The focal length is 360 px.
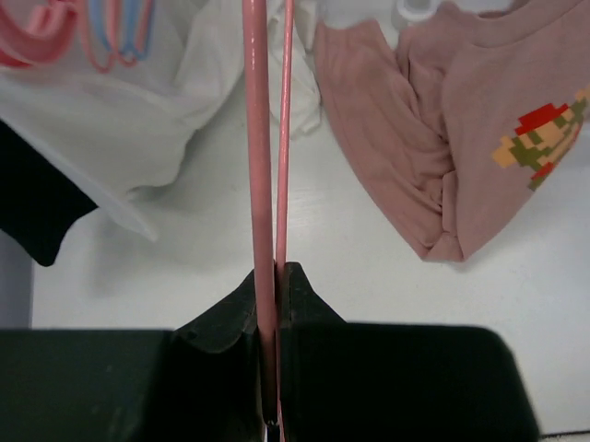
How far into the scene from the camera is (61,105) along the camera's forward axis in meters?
0.244

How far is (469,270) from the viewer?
43.2cm

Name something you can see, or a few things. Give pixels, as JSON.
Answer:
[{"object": "thin pale-pink triangular hanger", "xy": [260, 166]}]

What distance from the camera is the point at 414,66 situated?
0.465 meters

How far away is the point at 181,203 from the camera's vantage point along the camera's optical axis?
0.473 metres

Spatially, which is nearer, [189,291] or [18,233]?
[18,233]

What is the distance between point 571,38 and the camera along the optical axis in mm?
297

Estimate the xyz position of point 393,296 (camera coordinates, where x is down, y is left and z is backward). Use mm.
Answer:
(84, -122, -430)

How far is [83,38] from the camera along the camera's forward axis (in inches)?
9.17

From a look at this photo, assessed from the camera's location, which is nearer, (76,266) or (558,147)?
(558,147)

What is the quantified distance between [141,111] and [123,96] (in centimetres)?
2.5

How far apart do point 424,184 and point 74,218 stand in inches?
15.60

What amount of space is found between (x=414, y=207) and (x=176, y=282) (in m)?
0.310

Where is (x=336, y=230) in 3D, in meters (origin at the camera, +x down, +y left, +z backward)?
(0.005, -0.057, -0.453)

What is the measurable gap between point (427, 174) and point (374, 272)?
13.5 centimetres

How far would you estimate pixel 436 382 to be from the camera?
1.23 inches

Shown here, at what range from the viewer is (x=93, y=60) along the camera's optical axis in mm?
244

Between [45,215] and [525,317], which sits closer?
[45,215]
